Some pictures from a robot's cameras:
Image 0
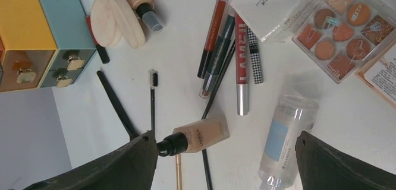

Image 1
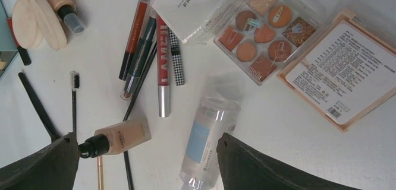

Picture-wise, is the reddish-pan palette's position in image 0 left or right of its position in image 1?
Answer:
Right.
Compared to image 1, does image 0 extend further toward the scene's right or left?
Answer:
Left.
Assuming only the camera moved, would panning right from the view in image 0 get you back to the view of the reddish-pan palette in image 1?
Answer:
Yes.
